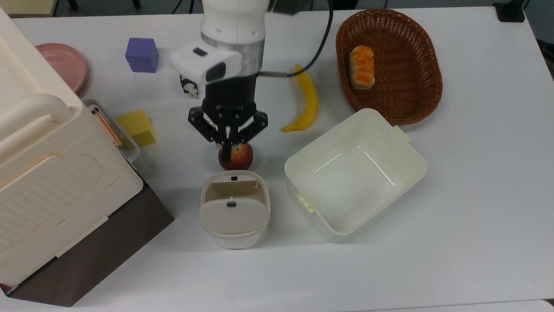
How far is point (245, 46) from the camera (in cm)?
49.5
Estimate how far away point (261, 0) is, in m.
0.47
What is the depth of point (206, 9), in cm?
48.3
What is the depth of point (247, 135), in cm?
62.3
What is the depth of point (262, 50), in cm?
52.3
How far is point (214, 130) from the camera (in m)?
0.64
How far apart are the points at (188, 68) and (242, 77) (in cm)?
9.1
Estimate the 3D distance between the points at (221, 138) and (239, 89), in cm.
11.1
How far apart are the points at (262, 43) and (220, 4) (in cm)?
8.1
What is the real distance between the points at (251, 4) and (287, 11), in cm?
12.9
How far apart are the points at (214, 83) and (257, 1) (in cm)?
13.0
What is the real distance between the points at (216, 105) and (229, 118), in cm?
4.7
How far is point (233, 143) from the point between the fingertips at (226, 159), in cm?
5.0
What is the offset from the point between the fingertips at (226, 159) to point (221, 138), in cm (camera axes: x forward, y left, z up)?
-4.5, 0.2, 3.5
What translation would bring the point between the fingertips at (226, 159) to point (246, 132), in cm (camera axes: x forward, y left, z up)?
-2.6, -3.7, 4.5
